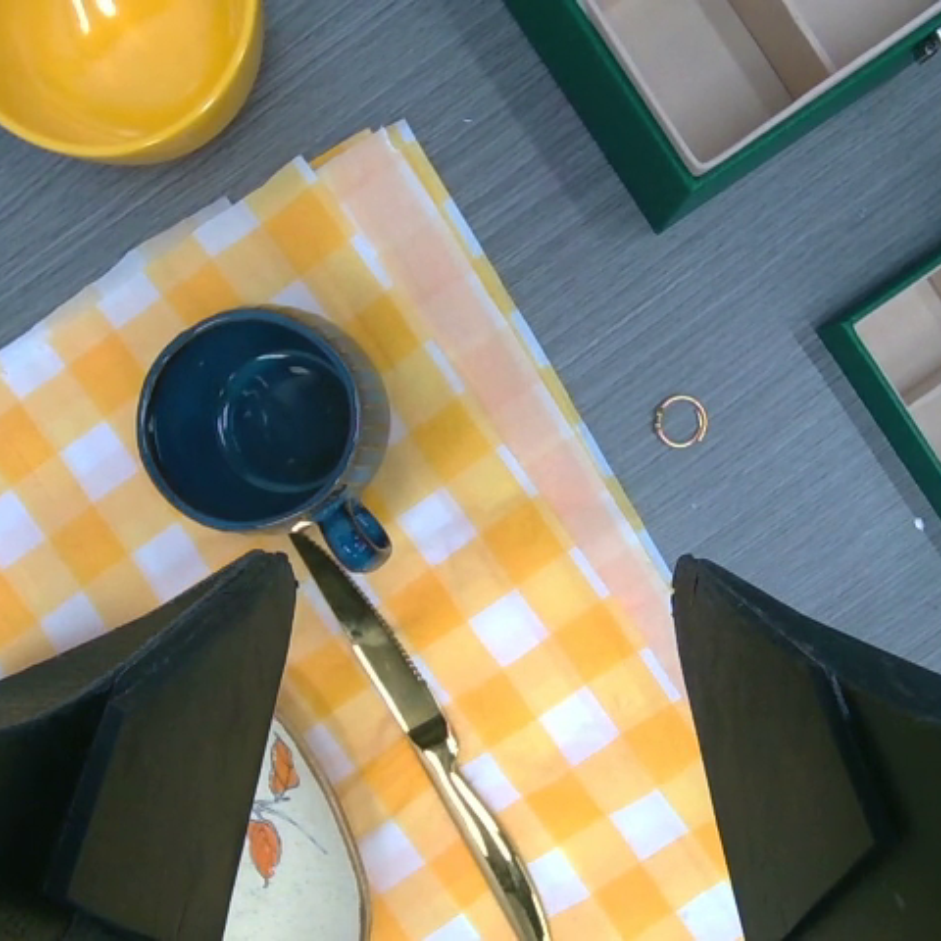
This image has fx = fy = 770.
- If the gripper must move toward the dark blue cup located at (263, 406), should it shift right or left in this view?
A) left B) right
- A) left
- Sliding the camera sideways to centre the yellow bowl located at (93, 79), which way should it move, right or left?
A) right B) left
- B) left
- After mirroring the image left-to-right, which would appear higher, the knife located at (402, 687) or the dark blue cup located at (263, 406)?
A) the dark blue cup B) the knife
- A) the dark blue cup
